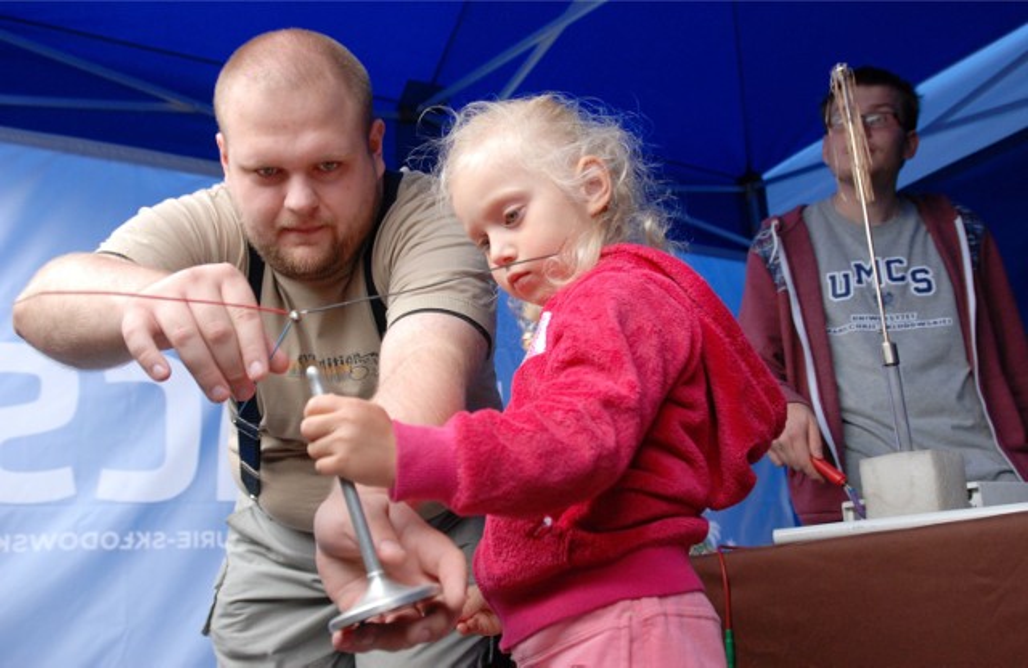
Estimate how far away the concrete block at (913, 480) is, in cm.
149.2
